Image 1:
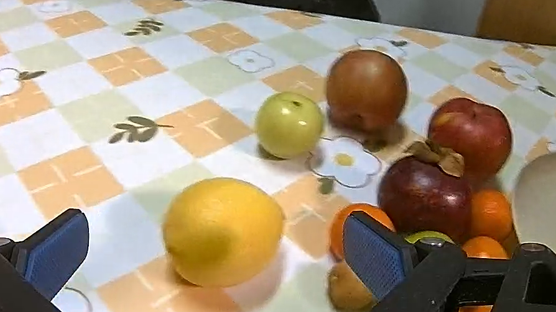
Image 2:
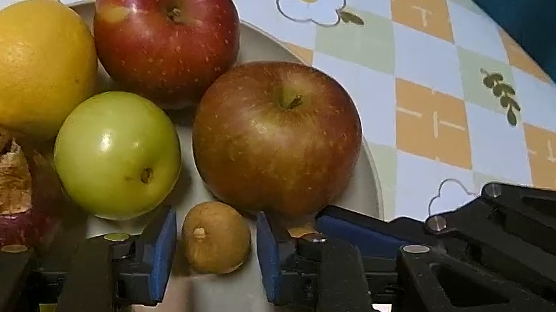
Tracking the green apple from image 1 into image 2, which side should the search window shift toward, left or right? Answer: left
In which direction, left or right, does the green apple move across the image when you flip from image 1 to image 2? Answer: left
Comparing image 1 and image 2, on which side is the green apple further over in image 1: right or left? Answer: right
